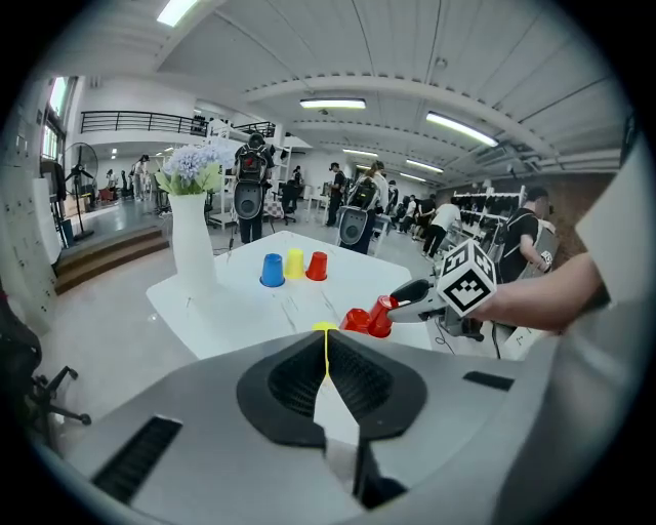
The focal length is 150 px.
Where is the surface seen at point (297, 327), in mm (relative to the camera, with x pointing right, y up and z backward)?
(-61, -149, -313)

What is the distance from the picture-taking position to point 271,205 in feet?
7.75

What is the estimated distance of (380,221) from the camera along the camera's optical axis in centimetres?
229.7

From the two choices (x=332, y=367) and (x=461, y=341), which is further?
(x=461, y=341)

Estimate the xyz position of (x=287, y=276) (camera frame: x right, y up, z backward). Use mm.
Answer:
(-121, -56, -475)

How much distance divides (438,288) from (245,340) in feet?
1.11

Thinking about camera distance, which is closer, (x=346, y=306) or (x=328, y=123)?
(x=346, y=306)

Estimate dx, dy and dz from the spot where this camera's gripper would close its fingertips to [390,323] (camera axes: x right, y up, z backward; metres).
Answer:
(0.127, -0.084, -0.189)

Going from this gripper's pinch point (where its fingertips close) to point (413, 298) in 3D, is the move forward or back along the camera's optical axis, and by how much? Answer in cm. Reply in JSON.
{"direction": "forward", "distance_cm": 20.1}

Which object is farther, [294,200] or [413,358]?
[294,200]

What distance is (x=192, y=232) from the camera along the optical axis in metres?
0.25

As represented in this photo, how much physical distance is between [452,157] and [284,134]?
15.640 ft

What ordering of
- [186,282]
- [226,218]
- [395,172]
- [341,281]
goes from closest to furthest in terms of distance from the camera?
[186,282], [341,281], [226,218], [395,172]

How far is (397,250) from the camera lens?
3.39 m

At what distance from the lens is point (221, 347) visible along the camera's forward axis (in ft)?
0.75

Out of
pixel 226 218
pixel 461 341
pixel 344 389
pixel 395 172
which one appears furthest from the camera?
pixel 395 172

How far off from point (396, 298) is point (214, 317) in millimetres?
404

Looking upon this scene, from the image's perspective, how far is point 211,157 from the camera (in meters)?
0.19

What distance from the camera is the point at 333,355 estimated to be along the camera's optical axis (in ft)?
0.31

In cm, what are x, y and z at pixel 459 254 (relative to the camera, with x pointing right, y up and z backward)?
(20.2, 0.6, -19.2)

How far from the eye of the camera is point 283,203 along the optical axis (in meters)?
3.43

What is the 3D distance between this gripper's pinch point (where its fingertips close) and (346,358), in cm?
2.8

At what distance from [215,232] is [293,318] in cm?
287.5

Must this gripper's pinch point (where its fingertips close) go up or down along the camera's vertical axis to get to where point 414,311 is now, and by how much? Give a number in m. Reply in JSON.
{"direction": "down", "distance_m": 0.037}

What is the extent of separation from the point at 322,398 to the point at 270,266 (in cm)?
32.1

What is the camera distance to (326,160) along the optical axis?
4.50 metres

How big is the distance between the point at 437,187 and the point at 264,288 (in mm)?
6260
